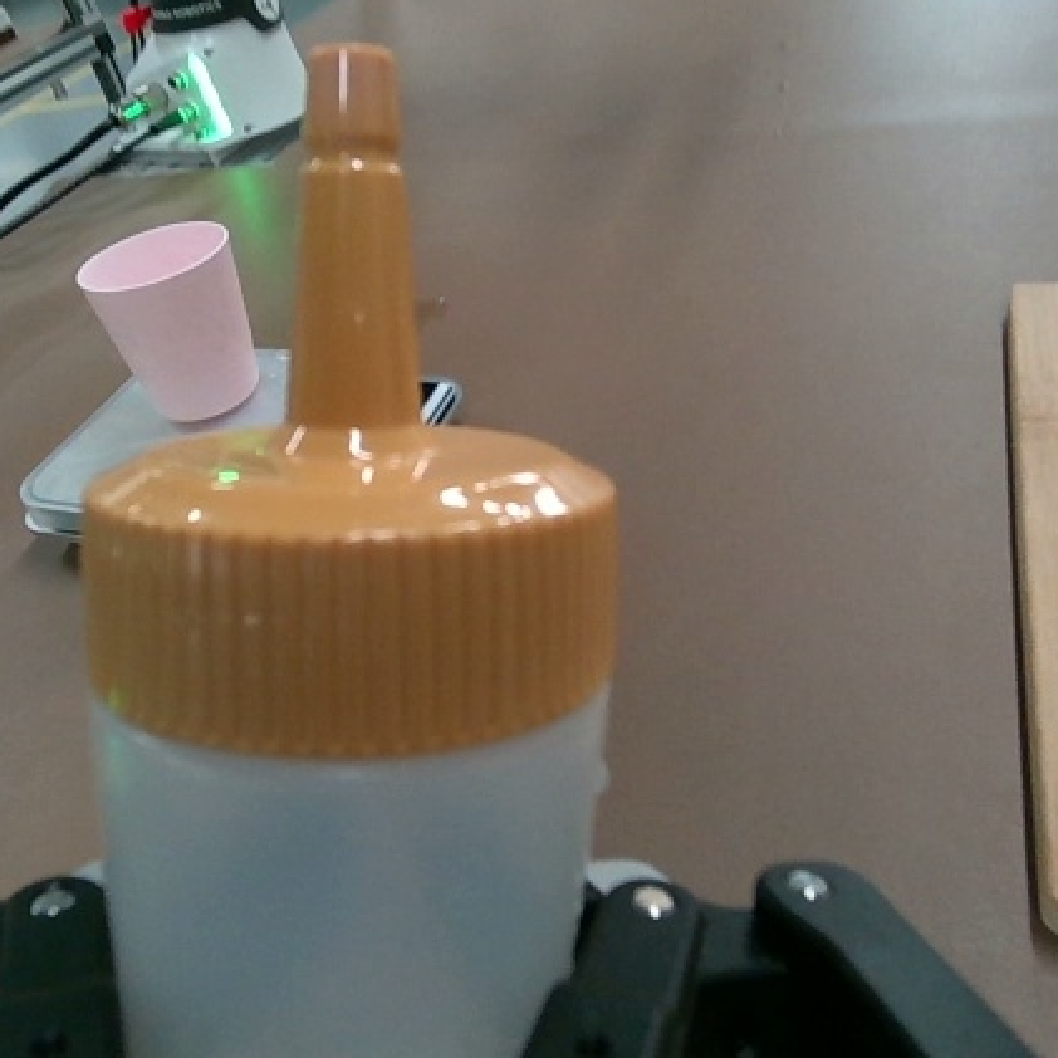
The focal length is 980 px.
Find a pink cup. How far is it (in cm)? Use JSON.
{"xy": [164, 290], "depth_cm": 44.7}
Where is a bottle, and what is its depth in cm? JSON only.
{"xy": [355, 599], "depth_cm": 7.1}
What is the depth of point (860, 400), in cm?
46.5
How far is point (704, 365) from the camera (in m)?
0.515
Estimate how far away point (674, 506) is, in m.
0.435
